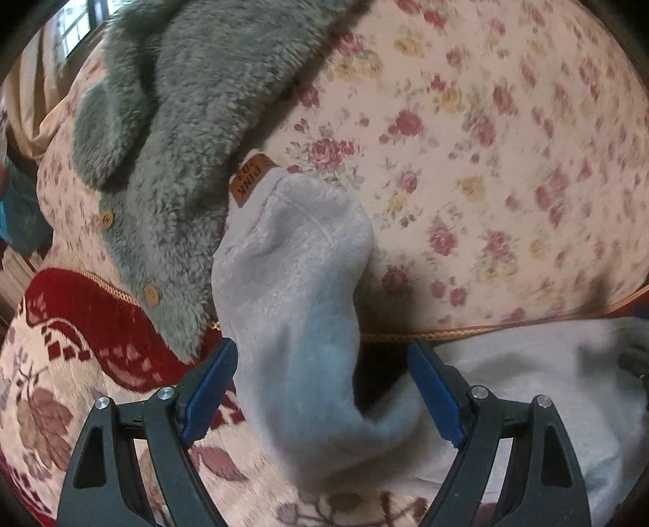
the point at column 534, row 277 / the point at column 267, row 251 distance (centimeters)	26
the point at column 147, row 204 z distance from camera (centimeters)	18
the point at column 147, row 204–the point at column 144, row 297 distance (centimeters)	13
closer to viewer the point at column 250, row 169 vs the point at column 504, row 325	point at column 250, row 169
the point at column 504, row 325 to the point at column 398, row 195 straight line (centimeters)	18
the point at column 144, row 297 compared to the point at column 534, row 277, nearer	point at column 534, row 277
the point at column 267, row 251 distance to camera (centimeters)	18
